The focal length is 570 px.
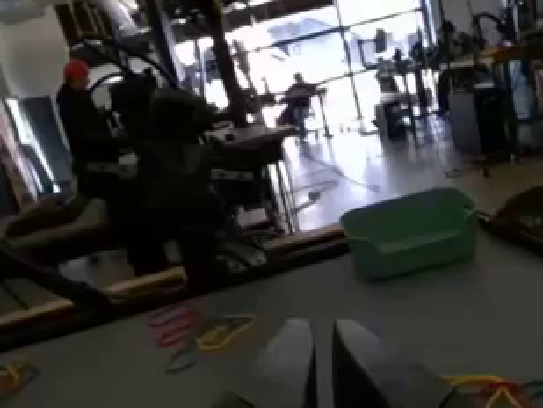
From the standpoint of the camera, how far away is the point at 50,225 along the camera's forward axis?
1240 millimetres

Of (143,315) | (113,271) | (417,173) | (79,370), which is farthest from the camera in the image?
(417,173)

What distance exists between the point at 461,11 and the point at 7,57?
3.87m

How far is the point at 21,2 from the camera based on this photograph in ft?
15.75

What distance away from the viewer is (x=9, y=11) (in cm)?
479.7

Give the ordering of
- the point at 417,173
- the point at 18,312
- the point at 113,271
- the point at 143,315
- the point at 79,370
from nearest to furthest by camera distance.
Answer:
the point at 79,370
the point at 143,315
the point at 18,312
the point at 113,271
the point at 417,173

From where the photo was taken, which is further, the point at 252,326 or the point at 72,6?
the point at 72,6

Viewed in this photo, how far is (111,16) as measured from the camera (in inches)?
189.63

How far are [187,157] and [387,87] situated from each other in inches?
187.38

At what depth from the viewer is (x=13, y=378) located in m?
0.63

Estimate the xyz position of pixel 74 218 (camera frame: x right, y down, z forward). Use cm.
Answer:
(-42.3, 3.3, 122.8)

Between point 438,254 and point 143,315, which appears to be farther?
point 143,315

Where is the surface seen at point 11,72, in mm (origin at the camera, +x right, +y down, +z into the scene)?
(-2170, -1085, 4838)

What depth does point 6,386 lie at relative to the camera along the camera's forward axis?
24.29 inches

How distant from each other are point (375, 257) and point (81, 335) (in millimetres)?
380

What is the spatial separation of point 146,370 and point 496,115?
473.6cm

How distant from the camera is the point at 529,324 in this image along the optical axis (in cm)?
47.8

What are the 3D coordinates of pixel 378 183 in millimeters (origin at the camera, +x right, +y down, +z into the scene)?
(791, -143, 4251)

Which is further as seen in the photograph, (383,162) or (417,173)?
(383,162)

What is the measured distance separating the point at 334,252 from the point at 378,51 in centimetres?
466.1

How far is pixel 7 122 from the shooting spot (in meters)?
4.89

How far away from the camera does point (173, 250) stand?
0.93 meters

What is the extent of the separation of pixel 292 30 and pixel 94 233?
4.18 meters
